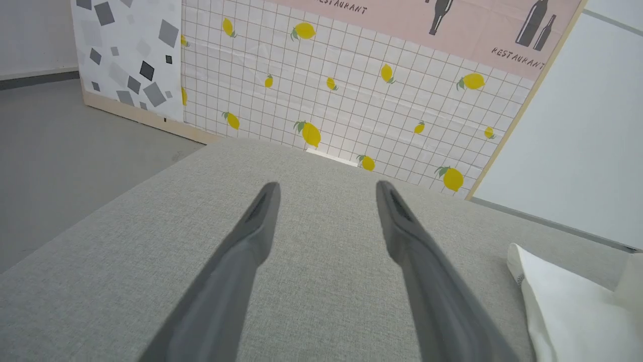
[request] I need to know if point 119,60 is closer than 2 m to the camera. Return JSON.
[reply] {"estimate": true}
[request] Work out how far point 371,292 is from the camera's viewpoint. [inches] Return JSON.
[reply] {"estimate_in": 9.5}
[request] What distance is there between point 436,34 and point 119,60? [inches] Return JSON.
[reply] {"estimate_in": 50.1}
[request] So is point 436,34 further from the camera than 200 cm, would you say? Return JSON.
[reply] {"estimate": false}
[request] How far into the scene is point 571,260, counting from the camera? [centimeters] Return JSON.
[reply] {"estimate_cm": 36.8}
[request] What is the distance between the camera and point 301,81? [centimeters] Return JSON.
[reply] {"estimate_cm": 93.3}
